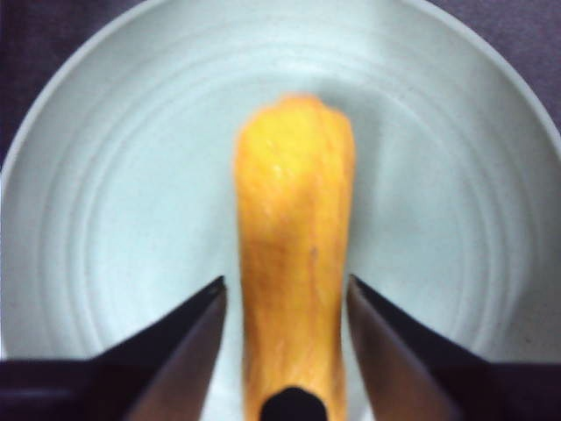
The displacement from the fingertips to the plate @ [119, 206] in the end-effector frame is seven centimetres left, two centimetres up and three centimetres forward.
